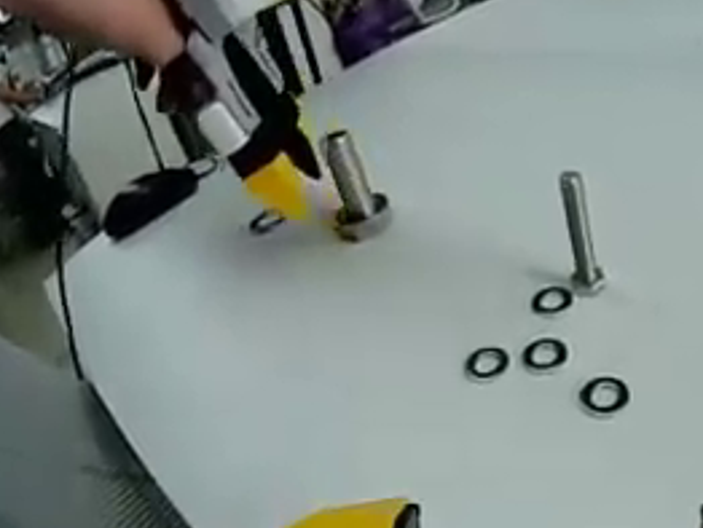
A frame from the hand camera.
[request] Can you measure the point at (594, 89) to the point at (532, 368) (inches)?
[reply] Going straight from the point at (594, 89) to the point at (532, 368) covers 12.2 inches.
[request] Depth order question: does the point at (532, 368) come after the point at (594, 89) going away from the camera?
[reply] Nope.
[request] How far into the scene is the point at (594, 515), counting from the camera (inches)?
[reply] The estimated depth of the point at (594, 515) from the camera is 6.4 inches.
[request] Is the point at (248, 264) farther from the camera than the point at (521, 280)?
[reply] Yep.
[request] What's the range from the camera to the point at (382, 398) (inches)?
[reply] From the lens, the point at (382, 398) is about 9.8 inches away.
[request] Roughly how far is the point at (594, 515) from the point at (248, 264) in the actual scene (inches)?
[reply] The straight-line distance between the point at (594, 515) and the point at (248, 264) is 11.5 inches.
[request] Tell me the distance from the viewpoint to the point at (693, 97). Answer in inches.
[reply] Relative to the camera, the point at (693, 97) sits at a depth of 14.4 inches.
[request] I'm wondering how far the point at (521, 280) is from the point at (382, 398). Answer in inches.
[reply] As the crow flies, the point at (382, 398) to the point at (521, 280) is 3.7 inches.
